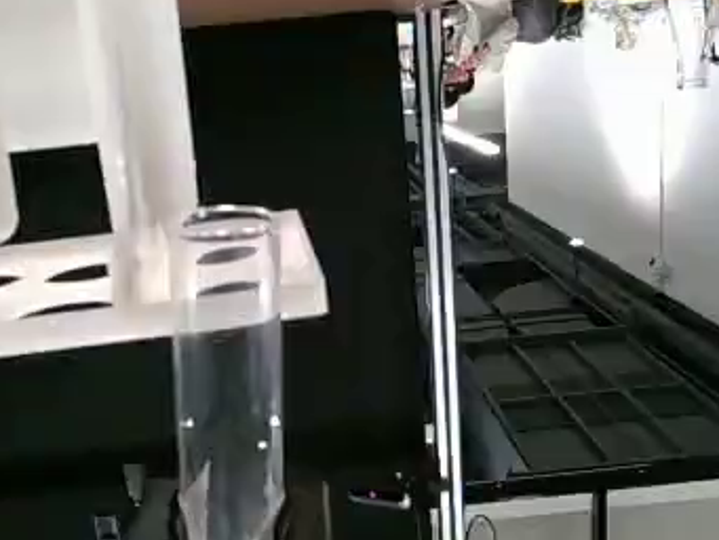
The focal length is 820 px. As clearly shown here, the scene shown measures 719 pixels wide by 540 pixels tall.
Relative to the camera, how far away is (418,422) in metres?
1.537

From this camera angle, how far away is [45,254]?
19.7 centimetres

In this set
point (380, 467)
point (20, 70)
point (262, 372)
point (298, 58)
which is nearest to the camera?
point (262, 372)

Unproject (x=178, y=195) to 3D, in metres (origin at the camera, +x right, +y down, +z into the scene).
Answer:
(-0.029, -0.012, 0.128)

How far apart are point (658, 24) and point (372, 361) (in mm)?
765

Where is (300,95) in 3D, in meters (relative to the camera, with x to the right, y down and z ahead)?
(-0.101, -0.293, 1.371)

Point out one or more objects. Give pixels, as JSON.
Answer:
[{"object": "clear glass test tube", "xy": [230, 467]}]

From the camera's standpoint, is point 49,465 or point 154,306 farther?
point 49,465

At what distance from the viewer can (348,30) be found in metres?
1.355

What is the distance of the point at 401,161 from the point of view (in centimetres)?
141.8

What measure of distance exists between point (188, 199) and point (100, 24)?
0.099ft

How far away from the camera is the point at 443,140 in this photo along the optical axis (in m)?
1.390

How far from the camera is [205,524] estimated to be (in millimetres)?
136

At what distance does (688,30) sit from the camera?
1.006 m

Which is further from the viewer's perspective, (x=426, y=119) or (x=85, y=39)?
(x=426, y=119)

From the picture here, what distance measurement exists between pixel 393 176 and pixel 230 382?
1306 mm

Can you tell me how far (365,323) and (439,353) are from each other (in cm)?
14.0

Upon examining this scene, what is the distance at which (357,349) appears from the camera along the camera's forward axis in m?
1.491
